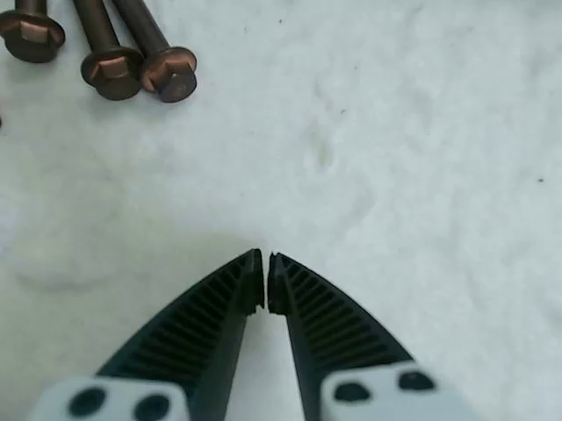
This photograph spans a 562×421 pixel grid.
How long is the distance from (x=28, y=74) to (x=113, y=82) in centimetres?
4.1

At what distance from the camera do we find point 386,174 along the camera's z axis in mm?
142

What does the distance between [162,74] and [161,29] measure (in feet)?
0.094

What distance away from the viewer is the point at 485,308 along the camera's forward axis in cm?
13.6

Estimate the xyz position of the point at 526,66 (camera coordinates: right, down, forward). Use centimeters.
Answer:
(8.8, -5.3, 14.6)

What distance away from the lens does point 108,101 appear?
0.145 meters

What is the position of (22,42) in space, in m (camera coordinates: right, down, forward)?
(-0.090, -0.057, 0.133)

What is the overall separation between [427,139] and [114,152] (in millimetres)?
113

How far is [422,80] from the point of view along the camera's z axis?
0.478 ft

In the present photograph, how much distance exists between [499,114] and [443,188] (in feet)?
0.113

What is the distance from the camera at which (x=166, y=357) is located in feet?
0.287

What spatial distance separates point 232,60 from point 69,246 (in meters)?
0.088

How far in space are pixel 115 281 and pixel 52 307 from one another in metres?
0.023

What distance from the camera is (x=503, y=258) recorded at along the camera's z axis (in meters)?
0.138

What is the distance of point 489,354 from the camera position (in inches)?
5.27

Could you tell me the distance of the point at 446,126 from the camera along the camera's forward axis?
144 millimetres

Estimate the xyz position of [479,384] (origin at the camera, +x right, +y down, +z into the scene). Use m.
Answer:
(0.064, 0.058, 0.133)

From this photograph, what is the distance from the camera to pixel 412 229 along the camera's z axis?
139 mm
